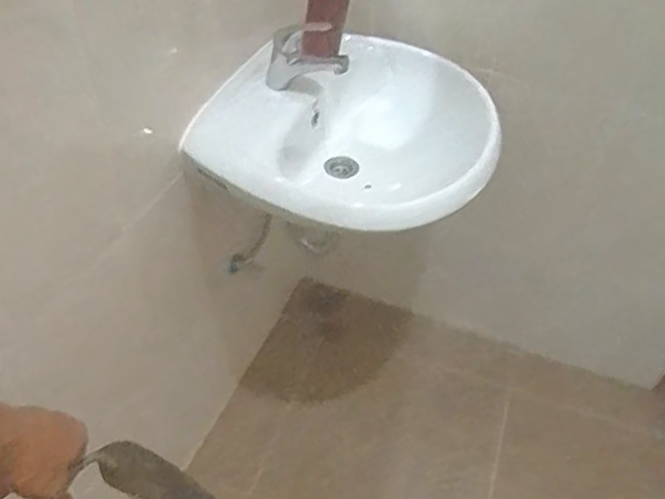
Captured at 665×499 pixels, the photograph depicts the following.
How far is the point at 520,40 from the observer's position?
130.7cm

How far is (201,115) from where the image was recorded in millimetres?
995

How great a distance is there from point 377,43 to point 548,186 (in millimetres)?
528

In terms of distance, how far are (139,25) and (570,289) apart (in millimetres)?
1161

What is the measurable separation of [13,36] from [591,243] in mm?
1253

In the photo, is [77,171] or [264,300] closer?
[77,171]

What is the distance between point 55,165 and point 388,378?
3.581 feet

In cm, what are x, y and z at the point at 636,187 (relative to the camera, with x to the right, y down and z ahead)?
(63.5, -13.0, 137.5)

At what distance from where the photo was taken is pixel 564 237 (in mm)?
1505

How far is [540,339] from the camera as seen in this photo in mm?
1667

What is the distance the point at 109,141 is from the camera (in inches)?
33.45

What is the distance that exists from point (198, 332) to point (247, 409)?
33.3cm

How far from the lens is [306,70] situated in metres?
1.03

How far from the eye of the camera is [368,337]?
67.67 inches

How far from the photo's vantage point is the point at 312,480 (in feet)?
4.82

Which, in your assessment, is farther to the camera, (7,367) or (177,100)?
(177,100)

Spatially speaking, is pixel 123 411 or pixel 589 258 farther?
pixel 589 258

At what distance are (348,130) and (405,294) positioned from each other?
2.176 ft

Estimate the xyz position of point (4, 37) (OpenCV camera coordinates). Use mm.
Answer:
(-328, -212, 633)

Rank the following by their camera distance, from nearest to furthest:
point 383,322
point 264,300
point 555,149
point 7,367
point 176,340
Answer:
point 7,367 < point 176,340 < point 555,149 < point 264,300 < point 383,322

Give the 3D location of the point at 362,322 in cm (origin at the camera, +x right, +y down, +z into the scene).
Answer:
(8.0, 19.5, 174.1)

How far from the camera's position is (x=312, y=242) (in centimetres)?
131.5

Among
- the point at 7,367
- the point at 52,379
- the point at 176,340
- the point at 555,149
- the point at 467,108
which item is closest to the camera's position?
the point at 7,367
